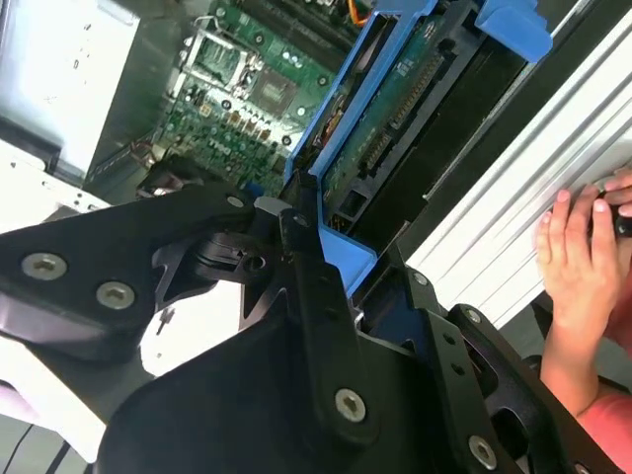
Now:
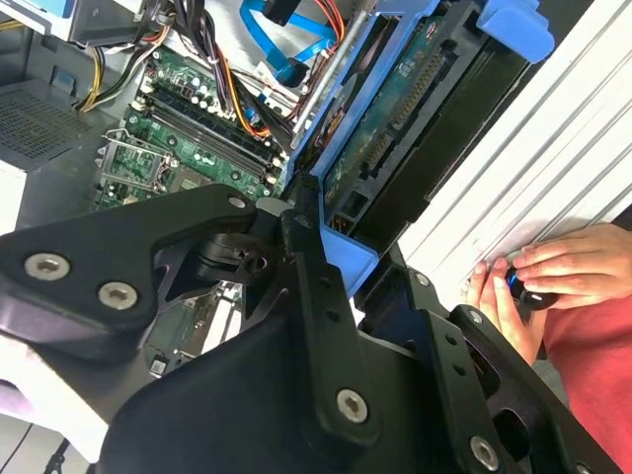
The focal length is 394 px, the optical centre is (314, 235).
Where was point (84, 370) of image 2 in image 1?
on the gripper
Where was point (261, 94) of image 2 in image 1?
out of view
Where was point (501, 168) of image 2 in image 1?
[600, 81]
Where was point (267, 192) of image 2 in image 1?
hidden
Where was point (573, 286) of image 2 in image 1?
out of view
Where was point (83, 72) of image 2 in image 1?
out of view
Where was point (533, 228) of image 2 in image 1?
[626, 153]
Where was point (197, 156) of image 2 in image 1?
[285, 55]
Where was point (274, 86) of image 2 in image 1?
out of view
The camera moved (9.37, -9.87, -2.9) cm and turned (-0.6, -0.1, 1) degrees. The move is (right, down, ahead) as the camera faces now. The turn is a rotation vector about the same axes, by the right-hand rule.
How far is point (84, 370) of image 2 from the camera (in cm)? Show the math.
In image 1: it moves with the camera, so can't triangulate
Depth by eye: about 6.2 cm
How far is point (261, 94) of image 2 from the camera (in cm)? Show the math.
In image 1: out of view, so can't triangulate
Depth by eye: about 34.8 cm
